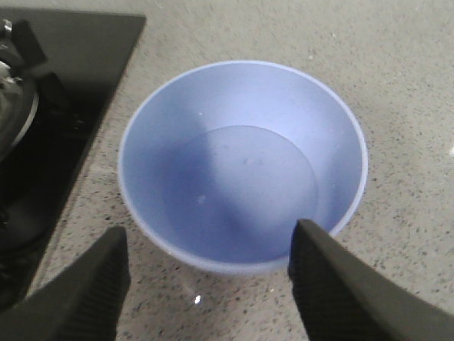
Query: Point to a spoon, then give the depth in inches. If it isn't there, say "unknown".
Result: unknown
